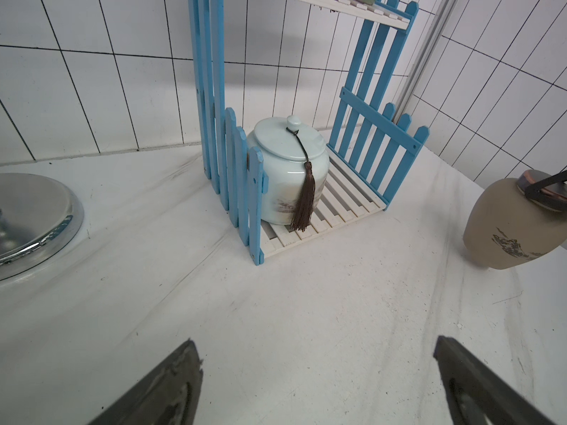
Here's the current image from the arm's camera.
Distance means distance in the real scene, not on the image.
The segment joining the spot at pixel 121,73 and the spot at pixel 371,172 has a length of 50cm.
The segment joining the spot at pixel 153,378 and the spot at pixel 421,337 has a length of 33cm.
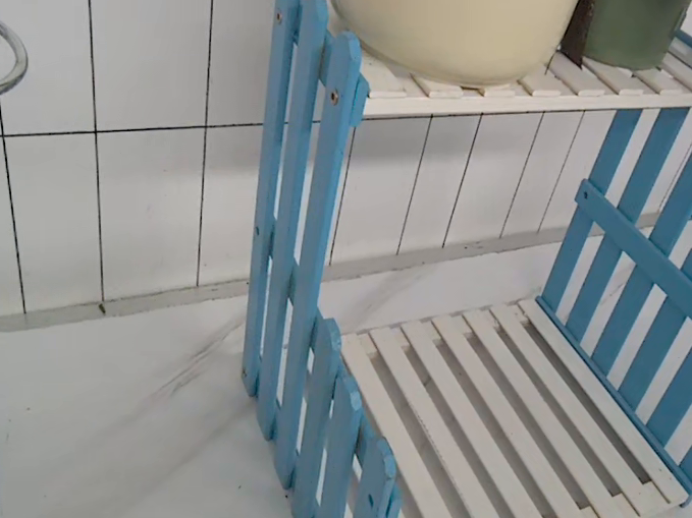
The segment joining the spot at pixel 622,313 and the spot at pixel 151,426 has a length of 36cm.
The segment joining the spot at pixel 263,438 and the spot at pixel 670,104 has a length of 33cm.
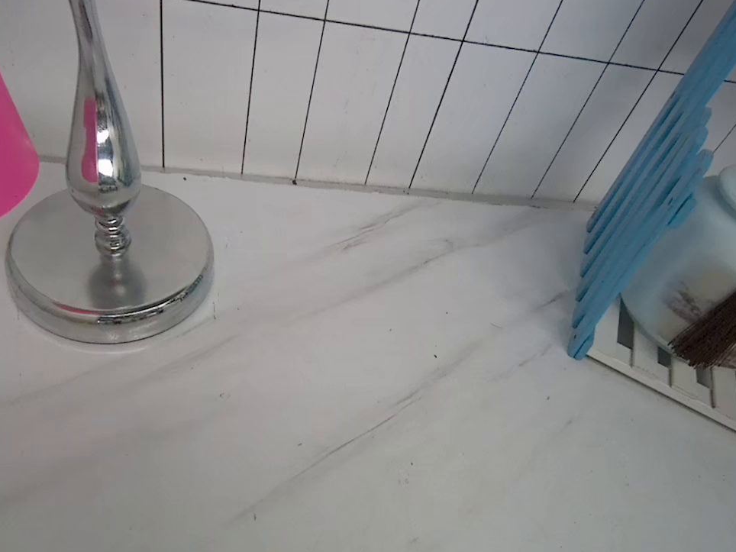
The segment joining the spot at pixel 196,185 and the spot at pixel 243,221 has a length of 6cm.
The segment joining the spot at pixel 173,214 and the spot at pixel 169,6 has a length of 16cm.
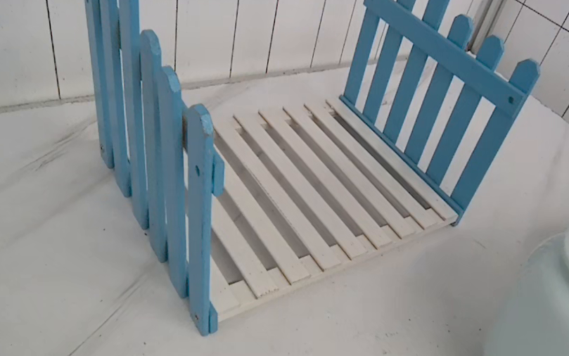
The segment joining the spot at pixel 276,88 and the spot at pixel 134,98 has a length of 31cm.
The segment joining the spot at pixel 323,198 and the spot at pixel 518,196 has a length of 26cm.
